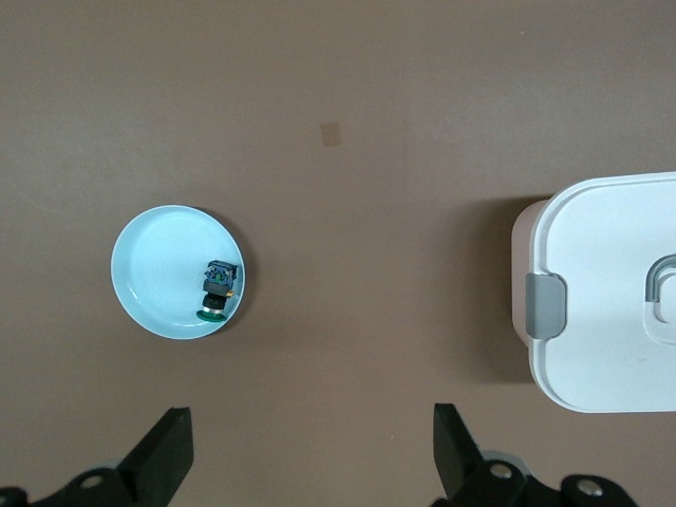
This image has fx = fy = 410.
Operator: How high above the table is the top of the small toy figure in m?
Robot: 0.036
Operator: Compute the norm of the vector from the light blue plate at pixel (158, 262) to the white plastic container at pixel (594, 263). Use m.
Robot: 0.528
